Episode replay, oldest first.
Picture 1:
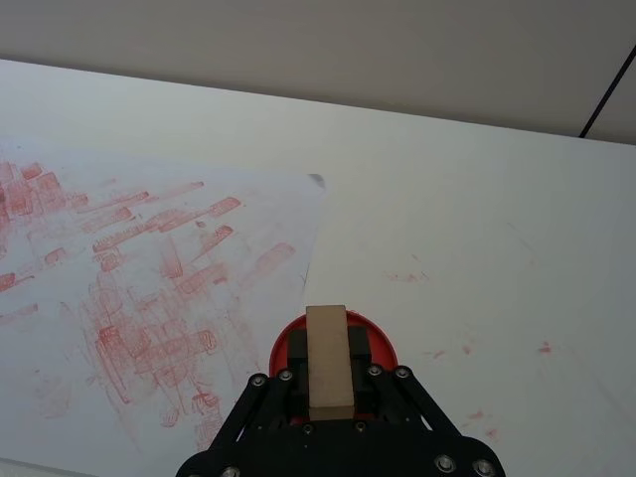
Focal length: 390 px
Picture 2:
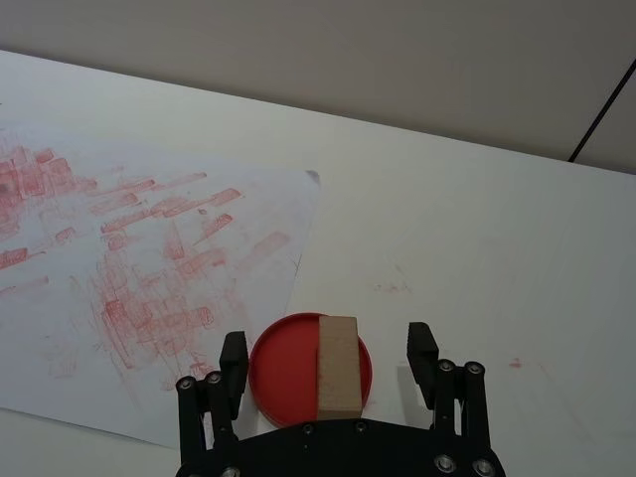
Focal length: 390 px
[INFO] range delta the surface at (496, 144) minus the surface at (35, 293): 17 cm.
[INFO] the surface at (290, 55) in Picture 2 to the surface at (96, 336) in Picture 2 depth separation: 16 cm.
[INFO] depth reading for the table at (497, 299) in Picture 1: 24 cm.
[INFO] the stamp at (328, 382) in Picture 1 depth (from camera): 15 cm.
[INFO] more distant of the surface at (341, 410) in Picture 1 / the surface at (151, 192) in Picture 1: The surface at (151, 192) in Picture 1.
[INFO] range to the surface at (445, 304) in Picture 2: 25 cm.
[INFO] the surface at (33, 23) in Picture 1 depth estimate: 37 cm.
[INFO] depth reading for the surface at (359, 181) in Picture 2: 31 cm.
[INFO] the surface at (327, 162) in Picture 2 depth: 32 cm.
